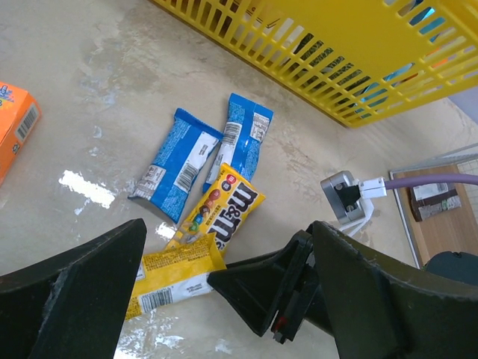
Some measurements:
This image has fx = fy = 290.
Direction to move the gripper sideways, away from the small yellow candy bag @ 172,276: right.
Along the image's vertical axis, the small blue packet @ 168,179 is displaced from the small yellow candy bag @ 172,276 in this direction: up.
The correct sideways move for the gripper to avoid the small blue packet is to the right.
